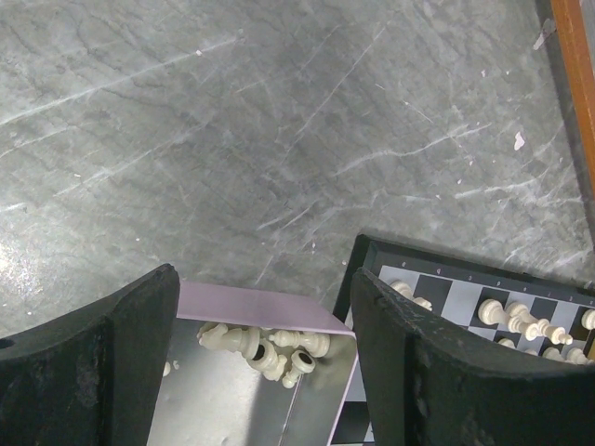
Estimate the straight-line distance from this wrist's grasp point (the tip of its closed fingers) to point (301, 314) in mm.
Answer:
77

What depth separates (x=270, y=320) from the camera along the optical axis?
7.66 inches

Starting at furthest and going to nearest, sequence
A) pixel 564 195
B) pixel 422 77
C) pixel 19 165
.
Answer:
1. pixel 564 195
2. pixel 422 77
3. pixel 19 165

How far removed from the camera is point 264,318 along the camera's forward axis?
19.6cm

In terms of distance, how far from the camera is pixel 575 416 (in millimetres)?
42

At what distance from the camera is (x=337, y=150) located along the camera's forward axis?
0.801ft

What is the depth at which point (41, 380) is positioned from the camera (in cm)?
6.3

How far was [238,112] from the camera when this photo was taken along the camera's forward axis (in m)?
0.21

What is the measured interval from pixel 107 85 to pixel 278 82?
0.287 feet

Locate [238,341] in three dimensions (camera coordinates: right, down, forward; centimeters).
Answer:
(-3.3, 6.7, 22.4)

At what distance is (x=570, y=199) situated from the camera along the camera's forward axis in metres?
0.35

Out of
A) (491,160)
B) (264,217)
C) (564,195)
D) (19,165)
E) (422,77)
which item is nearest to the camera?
(19,165)

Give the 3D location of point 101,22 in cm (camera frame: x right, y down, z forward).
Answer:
(-9.0, -9.2, 17.9)

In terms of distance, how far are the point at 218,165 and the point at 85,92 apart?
72 millimetres

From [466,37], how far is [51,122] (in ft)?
0.82

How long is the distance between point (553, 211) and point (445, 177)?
0.413 feet

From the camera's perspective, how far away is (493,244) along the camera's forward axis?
1.049 feet

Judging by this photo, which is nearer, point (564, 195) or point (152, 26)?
point (152, 26)

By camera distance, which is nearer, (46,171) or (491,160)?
(46,171)

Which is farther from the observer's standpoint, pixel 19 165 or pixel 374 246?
pixel 374 246

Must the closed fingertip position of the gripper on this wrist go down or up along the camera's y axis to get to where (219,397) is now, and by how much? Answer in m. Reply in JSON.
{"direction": "down", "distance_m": 0.089}

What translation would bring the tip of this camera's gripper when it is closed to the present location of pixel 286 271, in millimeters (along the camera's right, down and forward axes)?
(6, 12, 99)

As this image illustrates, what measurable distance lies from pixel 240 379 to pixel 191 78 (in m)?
0.18

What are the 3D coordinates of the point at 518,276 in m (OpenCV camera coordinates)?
(0.171, 0.042, 0.317)

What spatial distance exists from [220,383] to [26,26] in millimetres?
210

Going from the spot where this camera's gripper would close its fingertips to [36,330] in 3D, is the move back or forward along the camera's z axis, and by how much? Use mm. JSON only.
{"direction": "back", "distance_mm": 64}

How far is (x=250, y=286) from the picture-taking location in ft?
0.79
